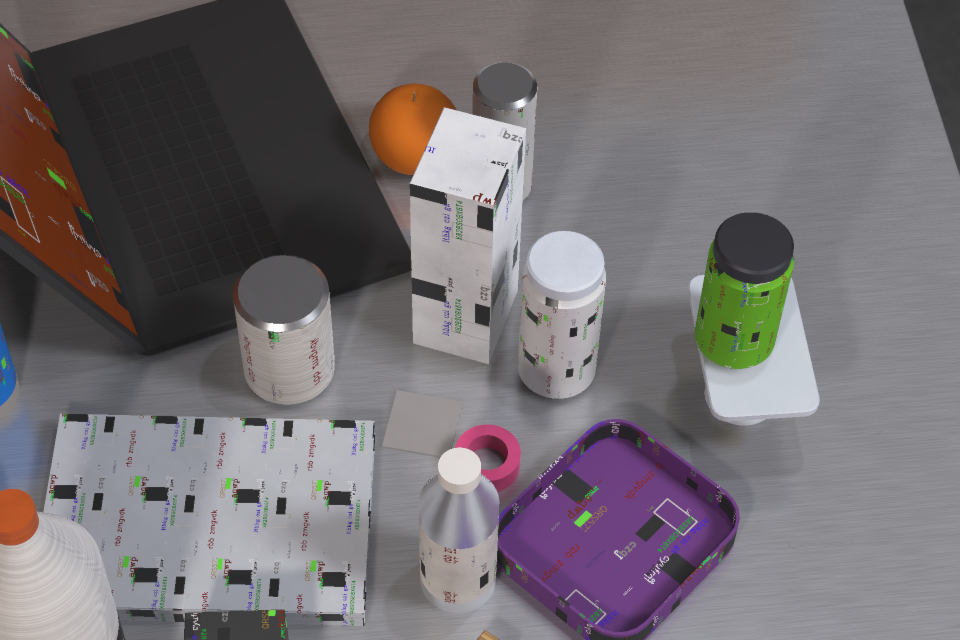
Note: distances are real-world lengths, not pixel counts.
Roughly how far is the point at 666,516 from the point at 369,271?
1.084 feet

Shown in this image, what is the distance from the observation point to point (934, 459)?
1.564 m

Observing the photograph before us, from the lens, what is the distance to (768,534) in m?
1.522

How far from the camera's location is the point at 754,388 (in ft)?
4.945

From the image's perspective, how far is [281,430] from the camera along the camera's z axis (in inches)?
60.94

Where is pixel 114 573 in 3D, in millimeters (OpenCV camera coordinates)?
(-274, 190, 1471)

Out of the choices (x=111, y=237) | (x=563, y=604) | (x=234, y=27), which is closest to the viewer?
(x=563, y=604)

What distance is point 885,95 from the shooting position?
1.792 metres

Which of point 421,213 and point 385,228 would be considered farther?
point 385,228

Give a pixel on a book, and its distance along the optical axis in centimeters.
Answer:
(222, 512), 150.4 centimeters

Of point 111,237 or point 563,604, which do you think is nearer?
point 563,604

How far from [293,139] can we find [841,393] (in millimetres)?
526

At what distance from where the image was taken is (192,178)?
5.593 ft

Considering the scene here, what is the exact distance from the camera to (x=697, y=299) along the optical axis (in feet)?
5.105

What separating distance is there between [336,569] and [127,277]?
0.335 metres

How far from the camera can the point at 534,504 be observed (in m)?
1.531

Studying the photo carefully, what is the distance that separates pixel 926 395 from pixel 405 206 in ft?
1.541

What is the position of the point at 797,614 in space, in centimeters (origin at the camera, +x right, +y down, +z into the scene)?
(23.9, 22.2, 148.2)
